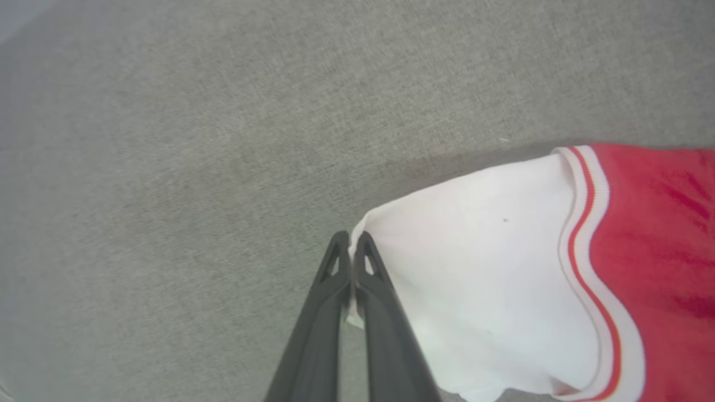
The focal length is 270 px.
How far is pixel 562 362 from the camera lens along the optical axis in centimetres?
12.1

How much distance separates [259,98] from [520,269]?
0.16 meters

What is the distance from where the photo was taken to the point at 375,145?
14.3cm

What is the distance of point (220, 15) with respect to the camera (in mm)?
159

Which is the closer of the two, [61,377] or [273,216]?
[273,216]

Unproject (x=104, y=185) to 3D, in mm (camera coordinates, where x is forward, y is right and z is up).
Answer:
(175, -164, 5)

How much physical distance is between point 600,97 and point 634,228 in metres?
0.06

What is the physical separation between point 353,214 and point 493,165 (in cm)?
7.3

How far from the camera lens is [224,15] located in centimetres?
15.8

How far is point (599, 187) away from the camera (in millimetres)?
123

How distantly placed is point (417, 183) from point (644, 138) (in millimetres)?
108

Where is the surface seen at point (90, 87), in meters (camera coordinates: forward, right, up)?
(0.179, -0.179, 0.071)

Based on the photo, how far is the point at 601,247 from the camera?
124 mm

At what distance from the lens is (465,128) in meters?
0.14

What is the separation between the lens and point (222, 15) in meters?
0.16

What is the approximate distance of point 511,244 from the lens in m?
0.13

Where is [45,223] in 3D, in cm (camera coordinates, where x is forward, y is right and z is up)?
(18.7, -22.2, -2.2)

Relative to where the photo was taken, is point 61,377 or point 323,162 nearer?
point 323,162

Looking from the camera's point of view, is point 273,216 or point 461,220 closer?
point 461,220

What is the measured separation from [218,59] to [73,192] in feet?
0.45

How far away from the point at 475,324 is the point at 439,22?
0.484 feet
